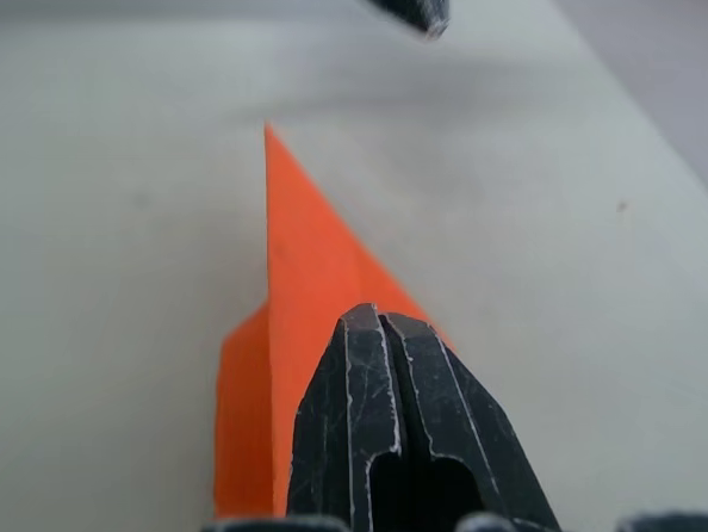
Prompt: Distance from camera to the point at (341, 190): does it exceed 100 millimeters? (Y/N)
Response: Y

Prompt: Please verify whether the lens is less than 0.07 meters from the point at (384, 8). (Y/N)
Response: N

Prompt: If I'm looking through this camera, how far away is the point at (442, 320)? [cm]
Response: roughly 18.3 centimeters

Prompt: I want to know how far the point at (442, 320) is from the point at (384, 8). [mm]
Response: roughly 113 millimeters

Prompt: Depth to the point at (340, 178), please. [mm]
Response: roughly 207 millimeters

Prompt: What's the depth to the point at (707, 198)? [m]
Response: roughly 0.269 meters

